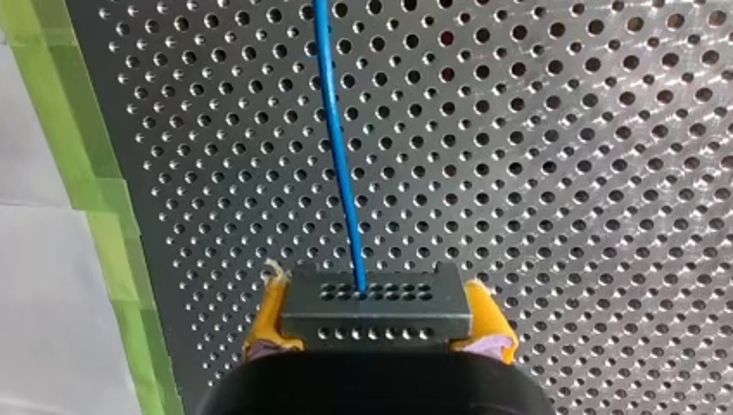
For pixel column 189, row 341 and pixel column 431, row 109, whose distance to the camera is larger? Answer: pixel column 189, row 341
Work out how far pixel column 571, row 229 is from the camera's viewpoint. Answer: 33.9 centimeters
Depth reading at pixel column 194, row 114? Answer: 34.6 centimeters
